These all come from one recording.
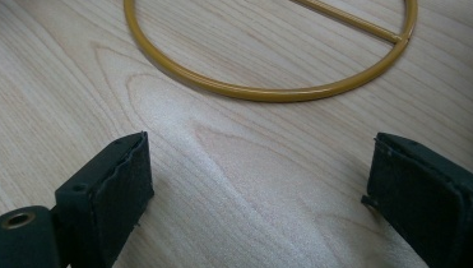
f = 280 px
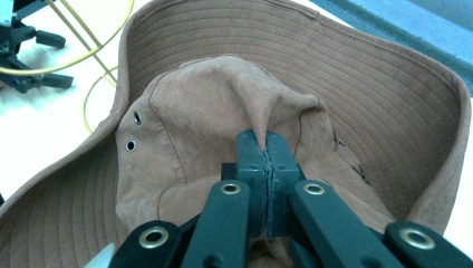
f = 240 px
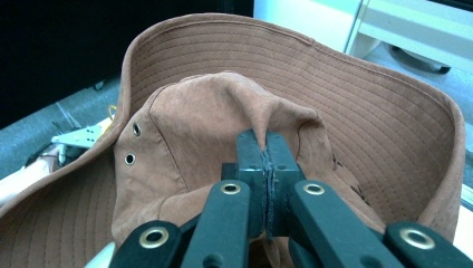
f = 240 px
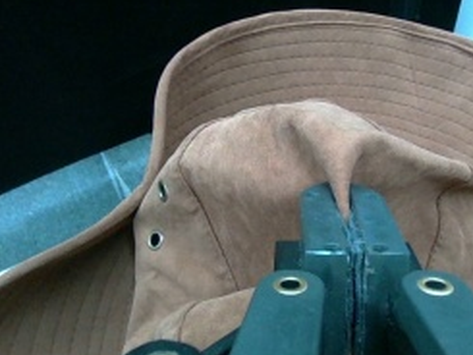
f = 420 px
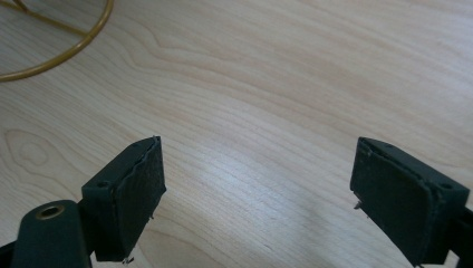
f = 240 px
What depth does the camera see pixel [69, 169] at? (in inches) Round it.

Its depth is about 6 inches.

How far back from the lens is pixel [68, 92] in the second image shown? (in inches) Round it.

The depth is 16 inches.

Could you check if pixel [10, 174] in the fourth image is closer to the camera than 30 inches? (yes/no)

No.

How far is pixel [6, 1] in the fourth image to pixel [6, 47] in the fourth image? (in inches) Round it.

Roughly 5 inches.

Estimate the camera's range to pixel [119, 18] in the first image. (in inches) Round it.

Approximately 5 inches.

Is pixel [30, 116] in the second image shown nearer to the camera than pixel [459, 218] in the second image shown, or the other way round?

The nearer one is pixel [459, 218] in the second image shown.

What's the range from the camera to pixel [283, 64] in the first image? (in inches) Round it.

Maybe 5 inches.

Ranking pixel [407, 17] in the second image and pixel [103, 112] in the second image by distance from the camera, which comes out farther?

pixel [407, 17] in the second image

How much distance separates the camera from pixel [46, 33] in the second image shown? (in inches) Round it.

About 16 inches from the camera.

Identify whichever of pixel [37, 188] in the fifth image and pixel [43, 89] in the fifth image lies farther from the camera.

I think pixel [43, 89] in the fifth image.

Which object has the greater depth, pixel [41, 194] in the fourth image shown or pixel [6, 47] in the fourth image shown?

Pixel [41, 194] in the fourth image shown is the more distant one.

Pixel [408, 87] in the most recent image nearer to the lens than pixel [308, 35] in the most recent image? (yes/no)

Yes.

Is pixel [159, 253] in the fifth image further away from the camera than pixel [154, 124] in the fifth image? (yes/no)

No.

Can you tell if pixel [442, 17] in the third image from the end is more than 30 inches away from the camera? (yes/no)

Yes.

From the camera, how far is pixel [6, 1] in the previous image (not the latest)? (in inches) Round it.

The camera is 46 inches from pixel [6, 1] in the previous image (not the latest).

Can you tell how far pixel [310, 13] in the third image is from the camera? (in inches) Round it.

Around 58 inches.

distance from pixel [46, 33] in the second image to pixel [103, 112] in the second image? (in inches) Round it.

I get 7 inches.

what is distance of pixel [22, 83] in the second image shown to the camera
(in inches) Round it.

14 inches.

